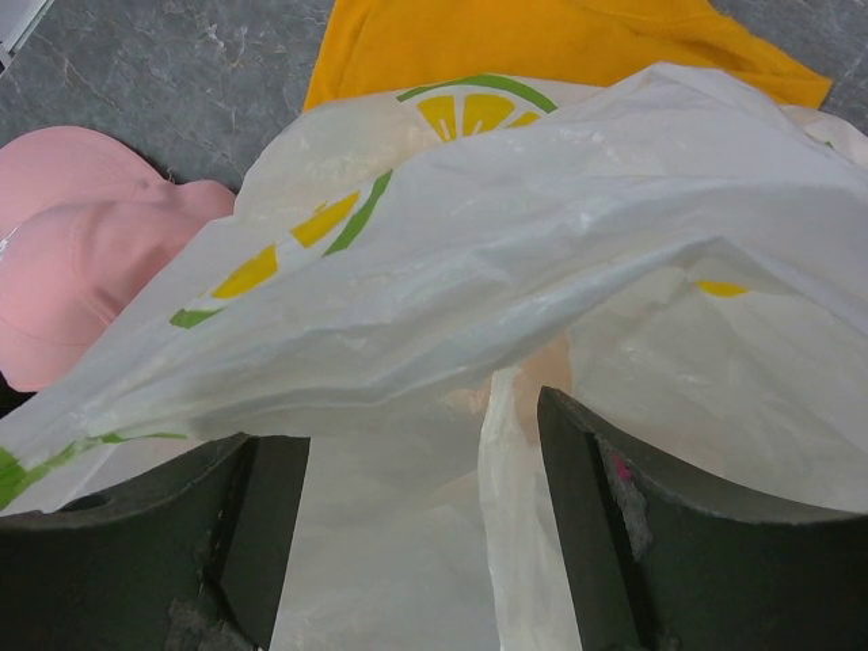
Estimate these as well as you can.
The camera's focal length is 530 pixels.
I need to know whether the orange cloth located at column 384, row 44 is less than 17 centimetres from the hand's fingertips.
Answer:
No.
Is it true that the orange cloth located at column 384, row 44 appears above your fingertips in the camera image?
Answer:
Yes.
